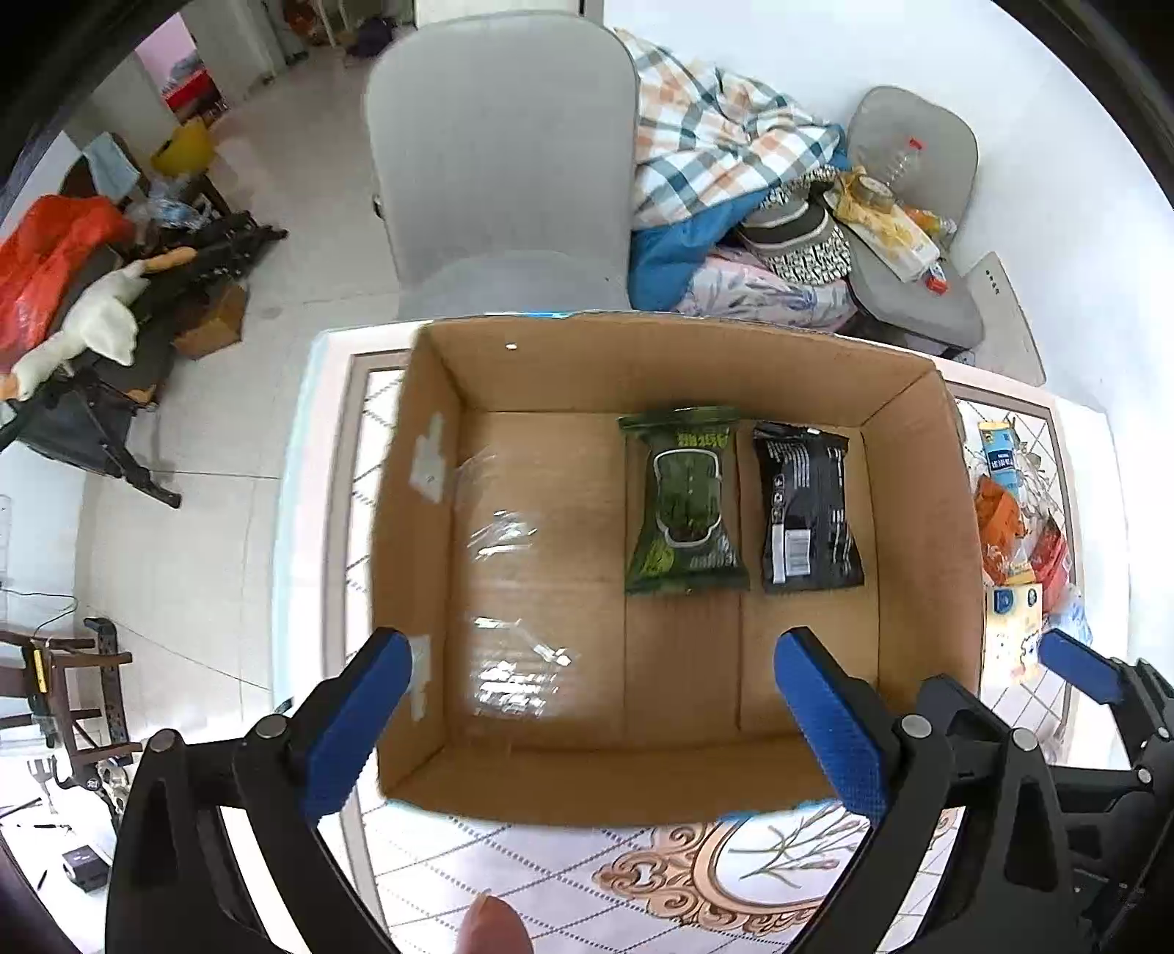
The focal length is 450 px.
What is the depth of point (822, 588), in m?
0.28
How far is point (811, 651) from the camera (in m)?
0.09
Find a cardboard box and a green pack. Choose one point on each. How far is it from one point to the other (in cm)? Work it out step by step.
Cardboard box: at (666, 720), depth: about 26.6 cm
Green pack: at (687, 551), depth: about 26.1 cm
Offset across the image: about 11.4 cm
Depth offset = 26.6 - 26.1 = 0.5 cm
Distance = sqrt(offset across the image^2 + depth offset^2) = sqrt(11.4^2 + 0.5^2) = 11.4 cm
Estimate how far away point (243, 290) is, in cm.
109.6
